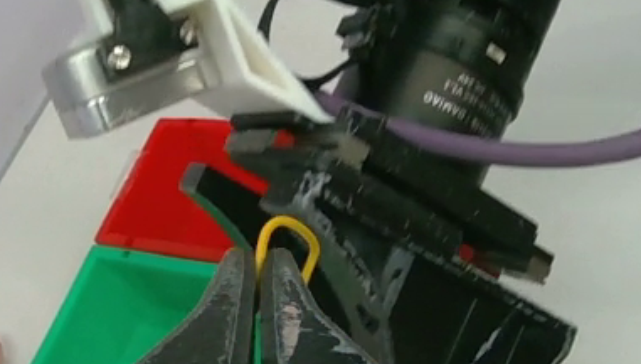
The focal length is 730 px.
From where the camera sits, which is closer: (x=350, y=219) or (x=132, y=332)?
(x=350, y=219)

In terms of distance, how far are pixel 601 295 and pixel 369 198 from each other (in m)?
0.332

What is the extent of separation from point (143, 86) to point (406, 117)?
0.261ft

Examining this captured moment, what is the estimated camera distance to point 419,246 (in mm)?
195

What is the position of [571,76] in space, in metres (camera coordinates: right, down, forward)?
(0.192, -0.081, 0.573)

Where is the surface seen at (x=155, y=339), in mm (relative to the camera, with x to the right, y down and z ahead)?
(-129, 123, 559)

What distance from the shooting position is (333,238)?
7.25 inches

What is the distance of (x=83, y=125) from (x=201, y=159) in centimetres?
41.9

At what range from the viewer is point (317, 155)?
185 mm

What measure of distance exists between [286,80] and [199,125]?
38.3 cm

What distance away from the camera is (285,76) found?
204mm

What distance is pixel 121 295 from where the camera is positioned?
1.839 ft

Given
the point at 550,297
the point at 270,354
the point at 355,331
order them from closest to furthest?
the point at 270,354 < the point at 355,331 < the point at 550,297

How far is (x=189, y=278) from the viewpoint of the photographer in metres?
0.512

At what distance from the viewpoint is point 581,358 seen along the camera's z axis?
451mm

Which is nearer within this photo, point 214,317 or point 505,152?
point 214,317

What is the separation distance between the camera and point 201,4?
7.44 inches

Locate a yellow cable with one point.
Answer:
[286, 221]
